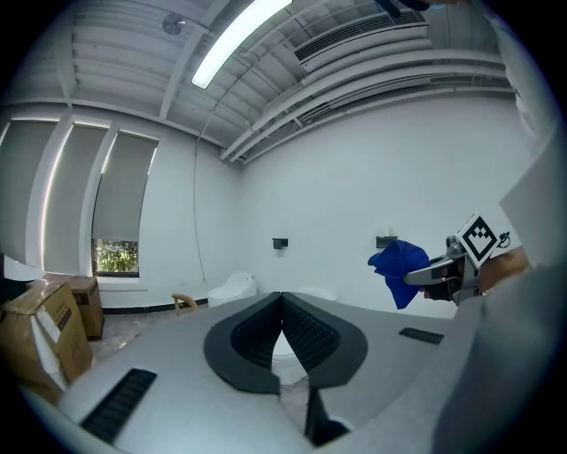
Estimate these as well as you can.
### Compared with the spot at pixel (371,193), is the spot at pixel (287,310) farther from the camera? Reply YES or NO.
NO

### How far is the spot at pixel (320,281) from where the picture was taken, in feet?
4.2 ft or so.

### Which one is farther, camera-wise: the spot at pixel (214,166) or the spot at pixel (383,226)?
The spot at pixel (214,166) is farther.

### Judging from the image, how far is the spot at pixel (383,226) from the spot at pixel (320,281), in feet?
2.6 ft or so.

### What's the z-distance of the spot at pixel (239,154) from the camera, in feet?
Somewhere near 6.6 ft.

### Give an estimate of the distance between the spot at pixel (371,193) and the spot at pixel (287,310). Answer in feet.
The distance is about 4.2 ft.

